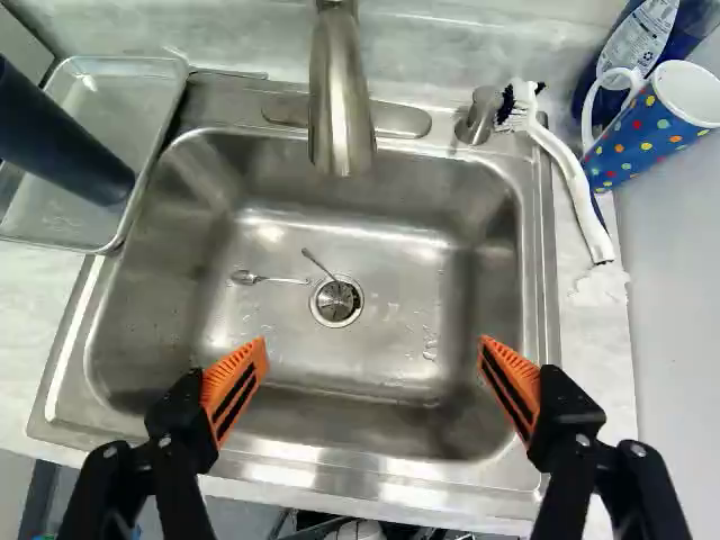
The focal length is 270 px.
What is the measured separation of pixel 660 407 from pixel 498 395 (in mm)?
281

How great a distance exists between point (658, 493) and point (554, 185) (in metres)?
0.408

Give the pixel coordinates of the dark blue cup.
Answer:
(59, 141)

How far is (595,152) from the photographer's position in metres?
0.341

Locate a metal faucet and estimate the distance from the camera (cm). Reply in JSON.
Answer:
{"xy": [341, 96], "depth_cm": 17.7}

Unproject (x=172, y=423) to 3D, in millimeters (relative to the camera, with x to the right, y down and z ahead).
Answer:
(-77, 57, 104)

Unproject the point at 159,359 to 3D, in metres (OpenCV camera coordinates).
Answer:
(-0.330, 0.125, 0.418)

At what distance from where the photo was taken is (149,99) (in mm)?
416

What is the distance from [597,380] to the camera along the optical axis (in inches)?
12.54

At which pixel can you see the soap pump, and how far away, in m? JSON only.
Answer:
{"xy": [480, 115], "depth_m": 0.360}

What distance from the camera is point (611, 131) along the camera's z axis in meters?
0.313

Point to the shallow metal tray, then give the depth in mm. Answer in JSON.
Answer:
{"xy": [122, 98], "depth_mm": 421}

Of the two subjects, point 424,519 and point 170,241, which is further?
point 170,241

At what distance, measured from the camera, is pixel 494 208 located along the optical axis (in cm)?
43.0

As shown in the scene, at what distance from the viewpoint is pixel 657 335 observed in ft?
0.964

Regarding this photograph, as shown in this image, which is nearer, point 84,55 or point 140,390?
point 140,390

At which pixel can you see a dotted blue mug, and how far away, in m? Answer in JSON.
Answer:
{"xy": [653, 124], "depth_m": 0.265}

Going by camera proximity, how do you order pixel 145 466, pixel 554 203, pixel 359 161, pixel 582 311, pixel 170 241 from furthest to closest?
1. pixel 170 241
2. pixel 554 203
3. pixel 582 311
4. pixel 359 161
5. pixel 145 466

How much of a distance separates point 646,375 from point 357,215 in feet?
1.656

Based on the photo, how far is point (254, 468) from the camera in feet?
0.979

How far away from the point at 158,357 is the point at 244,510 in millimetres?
991

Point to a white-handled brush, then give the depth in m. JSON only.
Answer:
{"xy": [572, 169], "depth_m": 0.368}

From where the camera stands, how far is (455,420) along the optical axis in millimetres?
404
